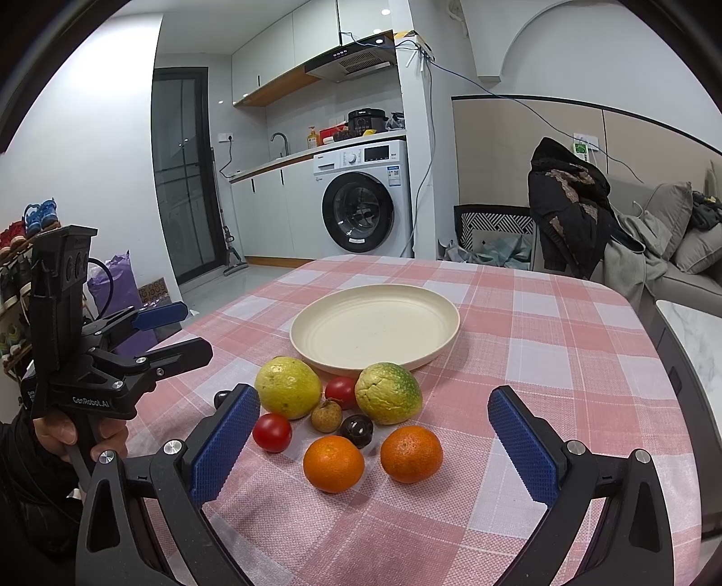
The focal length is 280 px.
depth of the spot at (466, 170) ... 1603 mm
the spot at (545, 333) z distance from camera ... 294 mm
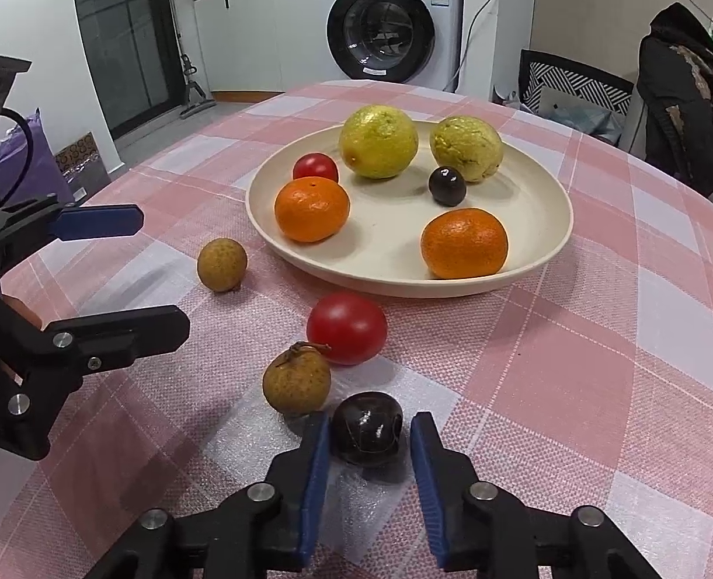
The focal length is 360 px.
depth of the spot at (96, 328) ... 95 mm
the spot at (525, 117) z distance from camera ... 376 mm
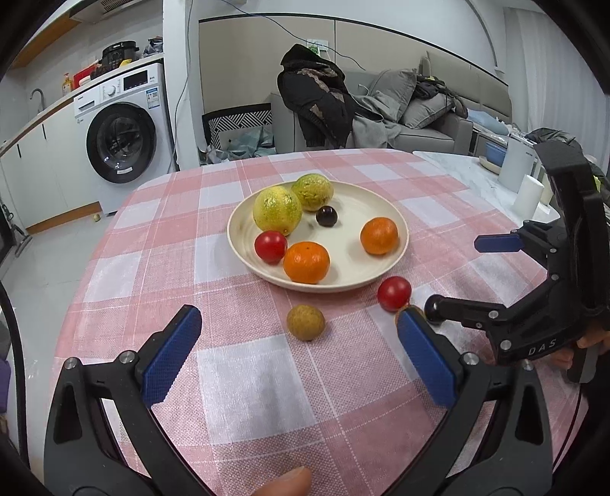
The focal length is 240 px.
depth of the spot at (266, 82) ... 1474 mm
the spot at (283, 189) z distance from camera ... 243 mm
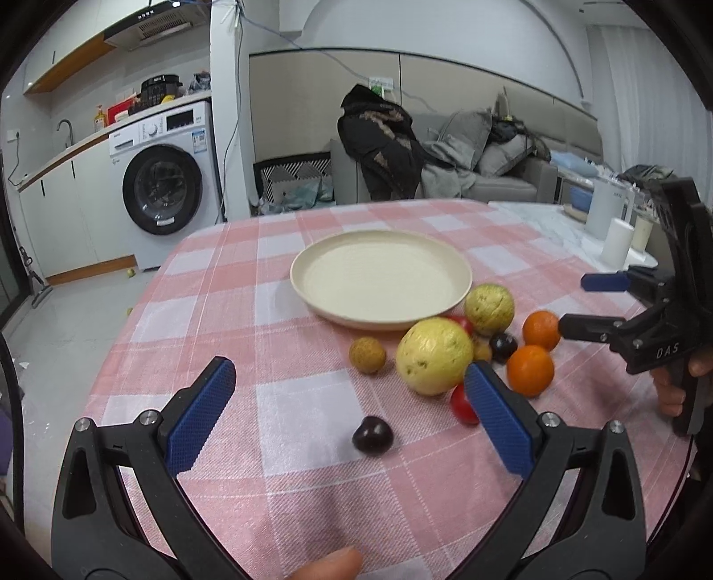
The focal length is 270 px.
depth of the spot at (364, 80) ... 1512 mm
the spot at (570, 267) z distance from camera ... 329 mm
